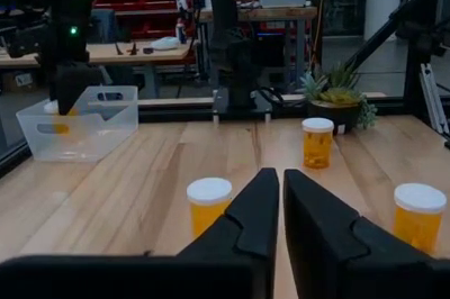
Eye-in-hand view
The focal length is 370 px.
| in-plane offset from the tool axis to the white cap located at column 421, row 199 | right by 146 mm, down by 125 mm |
| forward reach from the jaw tips to the white cap located at column 421, row 199 | 198 mm |
